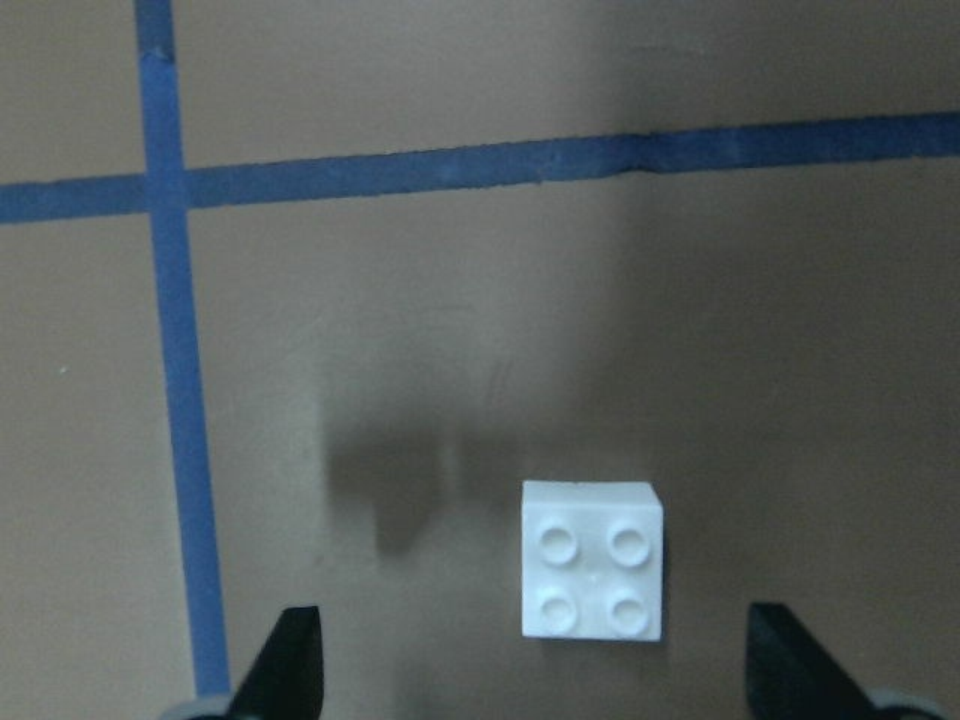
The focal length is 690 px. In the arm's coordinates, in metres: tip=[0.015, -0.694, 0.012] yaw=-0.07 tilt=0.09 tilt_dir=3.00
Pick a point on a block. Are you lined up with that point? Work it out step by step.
Block: at (591, 533)
Spot straight below the gripper: (537, 607)
Error right in the picture ≈ 0.013 m
Error up in the picture ≈ 0.018 m
Picture right, in the arm's axes = (cos(yaw), sin(yaw)) = (cos(-0.07), sin(-0.07)) = (0.998, -0.070)
Picture up, in the arm's axes = (-sin(yaw), cos(yaw)) = (0.070, 0.998)
Move = error right × picture right + error up × picture up = 0.013 × (0.998, -0.070) + 0.018 × (0.070, 0.998) = (0.014, 0.017) m
Target = tip + move = (0.015, -0.694) + (0.014, 0.017) = (0.029, -0.677) m
Length of the move = √(0.014² + 0.017²) = 0.022 m
Lined up (within 0.02 m)? 0.022 ≥ 0.02, so no
